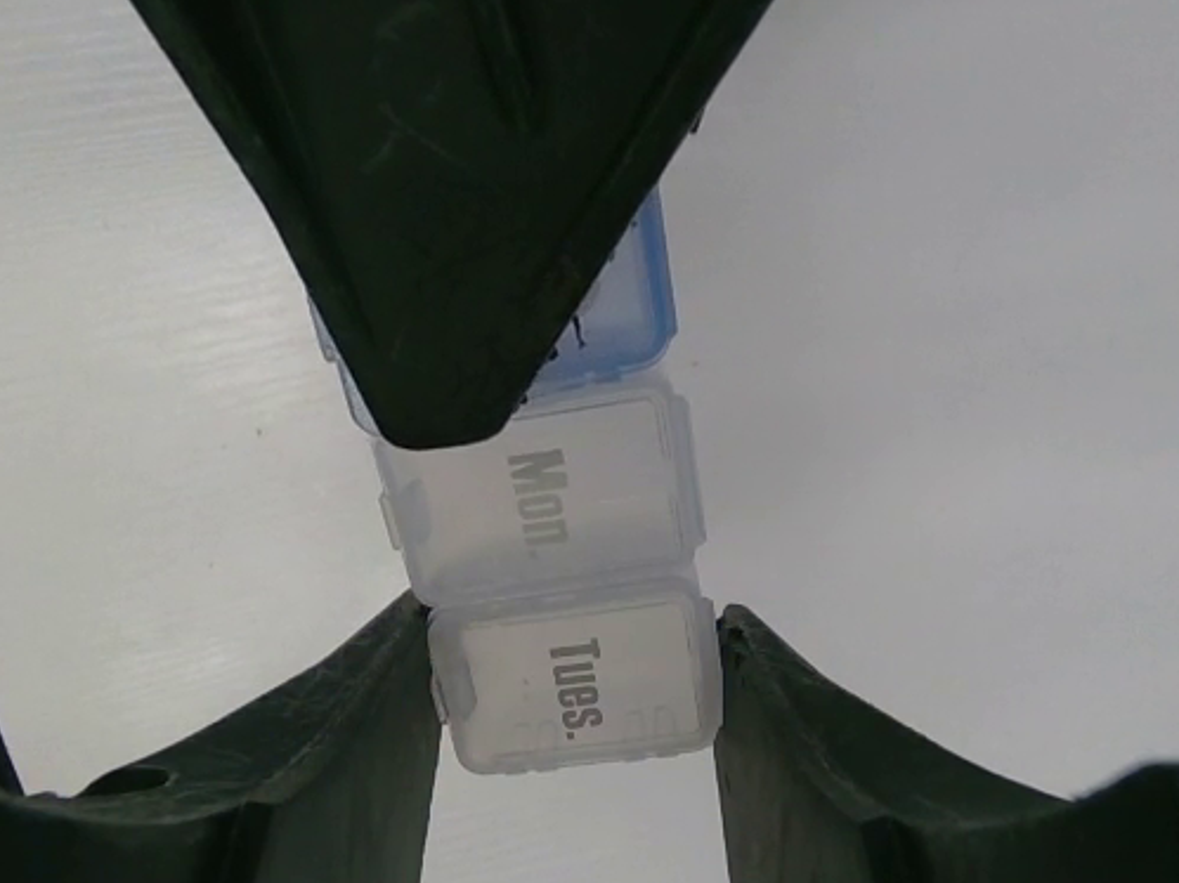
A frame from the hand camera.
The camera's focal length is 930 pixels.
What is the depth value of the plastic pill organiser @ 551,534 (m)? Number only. 0.122
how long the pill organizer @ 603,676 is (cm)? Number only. 4.0
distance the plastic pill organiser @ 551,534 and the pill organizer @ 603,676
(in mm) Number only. 21
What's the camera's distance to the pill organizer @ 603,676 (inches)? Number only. 5.0
